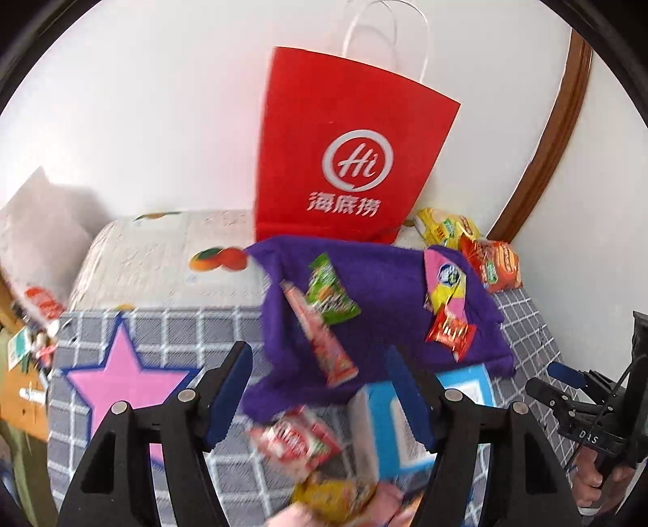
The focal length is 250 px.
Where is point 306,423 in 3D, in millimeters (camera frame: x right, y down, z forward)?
(-12, 131, 205)

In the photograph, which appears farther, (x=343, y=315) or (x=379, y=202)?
(x=379, y=202)

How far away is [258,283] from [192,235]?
142 millimetres

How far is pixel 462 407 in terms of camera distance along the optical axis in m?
0.064

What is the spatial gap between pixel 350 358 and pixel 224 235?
0.845ft

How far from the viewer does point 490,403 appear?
20.0 centimetres

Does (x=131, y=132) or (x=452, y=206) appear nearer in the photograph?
(x=131, y=132)

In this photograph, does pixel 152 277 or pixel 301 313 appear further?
pixel 152 277

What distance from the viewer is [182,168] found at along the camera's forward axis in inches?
12.64

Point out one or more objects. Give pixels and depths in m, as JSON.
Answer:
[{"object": "small red packet", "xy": [452, 333], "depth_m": 0.292}, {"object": "pink-yellow packet", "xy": [446, 280], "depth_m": 0.316}, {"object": "yellow packet", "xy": [336, 495], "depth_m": 0.140}, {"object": "pink star", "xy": [126, 381], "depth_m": 0.188}, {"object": "long pink stick pack", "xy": [320, 337], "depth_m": 0.255}, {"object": "green packet", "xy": [330, 290], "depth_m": 0.275}]

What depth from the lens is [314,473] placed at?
0.542 ft

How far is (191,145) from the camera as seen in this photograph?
299mm

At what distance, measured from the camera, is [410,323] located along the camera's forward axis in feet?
1.051

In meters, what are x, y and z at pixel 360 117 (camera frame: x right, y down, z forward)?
(0.043, -0.173, 0.219)

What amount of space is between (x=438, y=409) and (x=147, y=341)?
278 millimetres

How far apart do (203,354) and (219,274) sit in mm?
115

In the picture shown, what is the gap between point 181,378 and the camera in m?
0.212

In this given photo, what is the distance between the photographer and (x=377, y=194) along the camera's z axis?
308 mm
